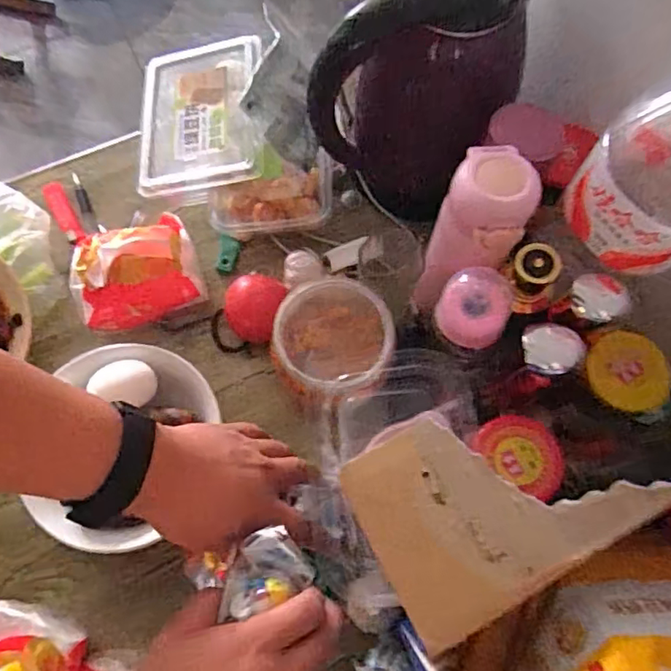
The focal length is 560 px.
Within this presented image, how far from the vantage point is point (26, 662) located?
44.0 centimetres

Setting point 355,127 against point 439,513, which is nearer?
point 439,513

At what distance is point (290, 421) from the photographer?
55.4 centimetres

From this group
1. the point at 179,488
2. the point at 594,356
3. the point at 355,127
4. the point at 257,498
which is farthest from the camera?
the point at 355,127

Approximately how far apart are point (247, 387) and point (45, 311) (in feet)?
0.724

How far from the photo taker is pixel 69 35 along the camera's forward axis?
1.351 meters

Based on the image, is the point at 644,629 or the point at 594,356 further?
the point at 594,356

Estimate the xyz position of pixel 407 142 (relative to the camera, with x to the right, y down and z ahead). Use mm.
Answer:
(68, -184, 537)

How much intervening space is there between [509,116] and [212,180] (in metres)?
0.249

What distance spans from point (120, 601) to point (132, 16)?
138.2 centimetres

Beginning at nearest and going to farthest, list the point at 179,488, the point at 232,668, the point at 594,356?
the point at 232,668, the point at 179,488, the point at 594,356

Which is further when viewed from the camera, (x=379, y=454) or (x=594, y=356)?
(x=594, y=356)

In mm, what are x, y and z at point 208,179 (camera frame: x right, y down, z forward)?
(-110, -136, 490)

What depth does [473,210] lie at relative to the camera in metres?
0.397

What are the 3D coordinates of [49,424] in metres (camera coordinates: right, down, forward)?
(-0.152, 0.047, 0.300)

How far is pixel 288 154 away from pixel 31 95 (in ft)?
3.377

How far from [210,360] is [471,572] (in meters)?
0.337

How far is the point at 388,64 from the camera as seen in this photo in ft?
1.506

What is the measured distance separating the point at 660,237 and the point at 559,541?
0.665 ft

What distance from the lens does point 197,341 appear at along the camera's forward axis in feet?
1.878

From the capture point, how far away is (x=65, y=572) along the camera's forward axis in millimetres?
500

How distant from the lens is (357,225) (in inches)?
23.76

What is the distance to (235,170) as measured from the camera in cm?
48.7
